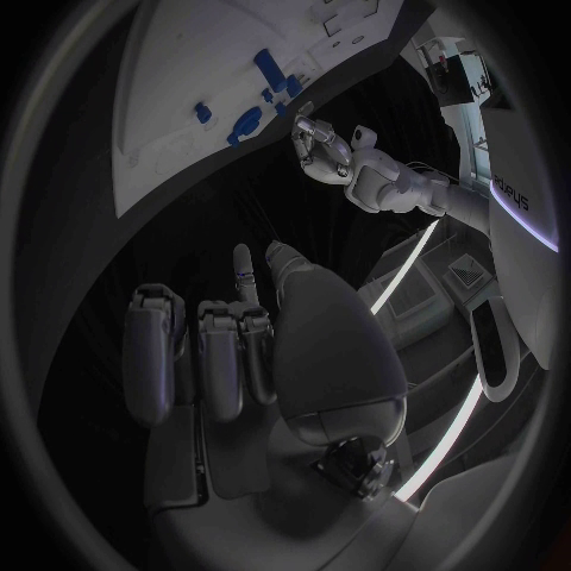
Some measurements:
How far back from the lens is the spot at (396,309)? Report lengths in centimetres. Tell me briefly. It's about 182.0 cm away.
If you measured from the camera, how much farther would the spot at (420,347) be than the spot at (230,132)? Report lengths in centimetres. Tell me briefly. 139.6 cm more distance.
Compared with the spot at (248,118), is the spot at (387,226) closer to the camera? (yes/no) No
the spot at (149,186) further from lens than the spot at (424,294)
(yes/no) No
